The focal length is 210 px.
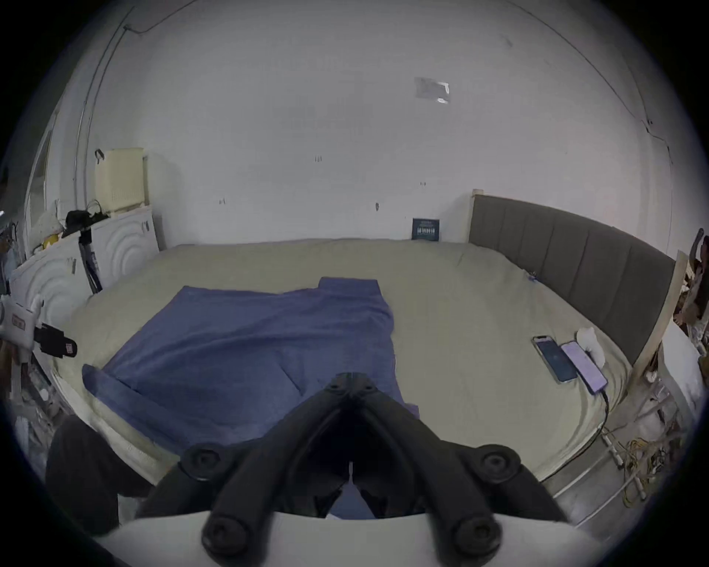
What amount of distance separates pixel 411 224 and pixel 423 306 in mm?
828

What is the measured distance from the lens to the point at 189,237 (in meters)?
1.177

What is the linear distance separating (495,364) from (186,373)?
565 millimetres

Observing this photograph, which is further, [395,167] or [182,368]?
[395,167]

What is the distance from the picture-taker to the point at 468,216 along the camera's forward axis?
1.157m

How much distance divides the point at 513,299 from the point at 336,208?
0.988m

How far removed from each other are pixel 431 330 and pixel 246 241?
1.224 m

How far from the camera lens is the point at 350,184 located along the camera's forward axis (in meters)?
1.095

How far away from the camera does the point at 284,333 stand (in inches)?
15.08

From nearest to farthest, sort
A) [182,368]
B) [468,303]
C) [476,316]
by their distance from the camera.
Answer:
[182,368], [476,316], [468,303]

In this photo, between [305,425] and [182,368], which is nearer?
[305,425]

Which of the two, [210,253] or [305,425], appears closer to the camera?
[305,425]

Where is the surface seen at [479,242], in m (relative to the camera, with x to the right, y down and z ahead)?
(0.688, -0.226, 1.008)

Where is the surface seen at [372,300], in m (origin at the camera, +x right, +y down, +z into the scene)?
(0.043, 0.039, 0.491)

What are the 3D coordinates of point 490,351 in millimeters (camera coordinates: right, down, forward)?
(270, 134, 349)

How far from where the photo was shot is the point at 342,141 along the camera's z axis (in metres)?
0.989

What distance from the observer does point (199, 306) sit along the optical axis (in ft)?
1.504

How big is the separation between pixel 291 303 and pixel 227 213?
1044mm

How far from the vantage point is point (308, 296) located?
0.506 m

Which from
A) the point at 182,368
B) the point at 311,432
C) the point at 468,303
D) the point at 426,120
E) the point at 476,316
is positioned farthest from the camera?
the point at 426,120

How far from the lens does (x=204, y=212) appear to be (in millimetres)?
1114

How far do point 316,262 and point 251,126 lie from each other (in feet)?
3.215

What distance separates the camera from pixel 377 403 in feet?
0.252
